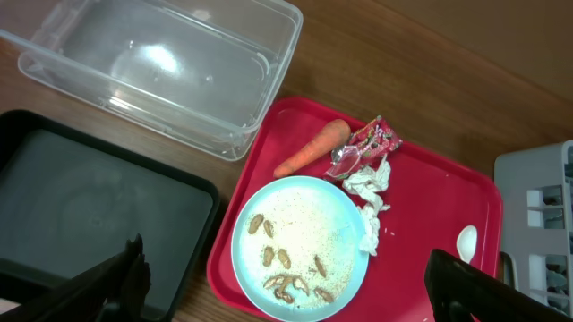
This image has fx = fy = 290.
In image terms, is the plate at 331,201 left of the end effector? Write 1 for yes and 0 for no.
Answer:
0
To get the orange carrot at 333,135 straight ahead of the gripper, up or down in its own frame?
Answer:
down
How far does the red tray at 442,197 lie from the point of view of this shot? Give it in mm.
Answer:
461
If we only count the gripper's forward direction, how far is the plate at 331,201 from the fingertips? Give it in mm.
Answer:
271
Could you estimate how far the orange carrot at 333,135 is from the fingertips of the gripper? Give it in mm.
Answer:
332
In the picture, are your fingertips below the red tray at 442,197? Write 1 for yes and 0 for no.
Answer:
1
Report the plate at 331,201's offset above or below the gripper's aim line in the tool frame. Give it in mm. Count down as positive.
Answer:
157
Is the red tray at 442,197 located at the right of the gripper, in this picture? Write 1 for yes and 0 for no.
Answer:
1
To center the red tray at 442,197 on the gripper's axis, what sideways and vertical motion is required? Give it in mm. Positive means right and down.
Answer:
248, 182
